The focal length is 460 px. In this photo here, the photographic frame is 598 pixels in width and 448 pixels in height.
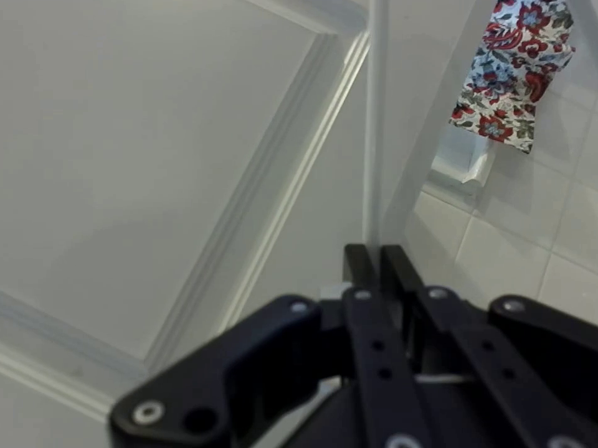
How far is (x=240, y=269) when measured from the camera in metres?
0.23

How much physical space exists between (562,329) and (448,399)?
0.131 feet

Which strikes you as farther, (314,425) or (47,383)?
(47,383)

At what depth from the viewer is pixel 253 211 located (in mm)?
237

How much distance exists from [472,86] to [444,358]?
1.884 ft

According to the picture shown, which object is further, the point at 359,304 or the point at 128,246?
the point at 128,246

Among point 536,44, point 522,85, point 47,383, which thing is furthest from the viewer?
point 522,85

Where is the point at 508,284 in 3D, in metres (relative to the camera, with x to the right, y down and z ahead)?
(0.264, 0.077, 0.580)

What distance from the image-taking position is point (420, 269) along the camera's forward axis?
0.57m

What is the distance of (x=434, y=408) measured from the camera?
8.8 centimetres

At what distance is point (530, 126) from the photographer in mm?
579

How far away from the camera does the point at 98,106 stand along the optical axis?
24.0 centimetres

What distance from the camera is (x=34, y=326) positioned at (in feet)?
0.69

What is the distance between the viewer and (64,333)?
0.692ft

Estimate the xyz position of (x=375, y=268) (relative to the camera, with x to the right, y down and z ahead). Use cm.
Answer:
(2.6, 1.5, 15.4)

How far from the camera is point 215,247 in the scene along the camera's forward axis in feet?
0.75

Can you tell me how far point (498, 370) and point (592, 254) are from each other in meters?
0.62

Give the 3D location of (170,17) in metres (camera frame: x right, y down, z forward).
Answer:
(-0.073, -0.117, 0.257)

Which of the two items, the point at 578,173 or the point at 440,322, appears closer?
the point at 440,322

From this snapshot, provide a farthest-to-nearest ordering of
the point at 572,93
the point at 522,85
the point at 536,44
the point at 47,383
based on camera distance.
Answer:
the point at 572,93
the point at 522,85
the point at 536,44
the point at 47,383

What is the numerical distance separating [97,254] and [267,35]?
15.3 centimetres

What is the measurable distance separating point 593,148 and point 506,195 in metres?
0.15

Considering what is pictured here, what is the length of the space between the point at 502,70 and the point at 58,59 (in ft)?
1.80
